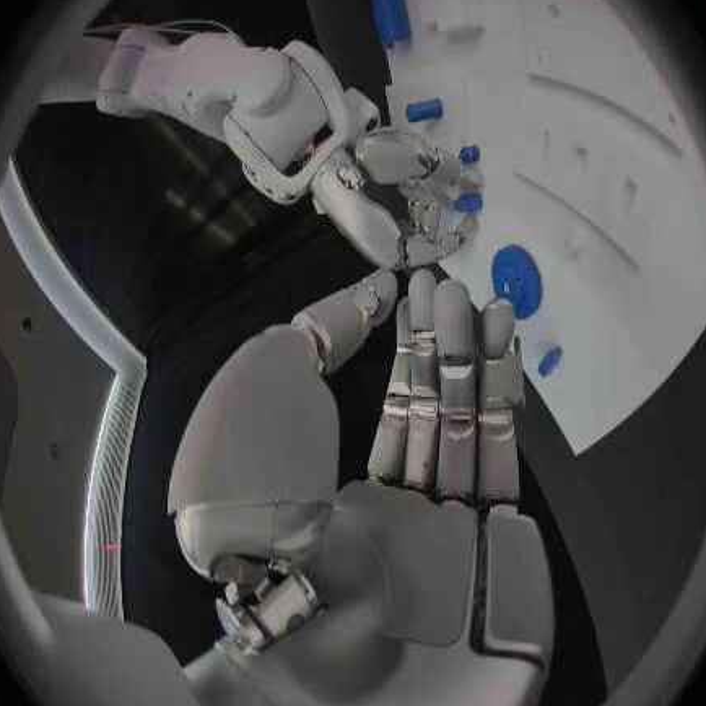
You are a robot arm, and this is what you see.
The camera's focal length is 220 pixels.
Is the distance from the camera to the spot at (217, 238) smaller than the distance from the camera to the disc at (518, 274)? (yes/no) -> no
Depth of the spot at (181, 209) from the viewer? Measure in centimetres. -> 82.9 centimetres
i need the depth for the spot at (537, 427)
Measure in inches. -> 9.4 inches
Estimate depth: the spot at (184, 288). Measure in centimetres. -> 108.3 centimetres
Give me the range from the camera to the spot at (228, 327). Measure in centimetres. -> 108.7 centimetres
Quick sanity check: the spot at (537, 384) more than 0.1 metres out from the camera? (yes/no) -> yes
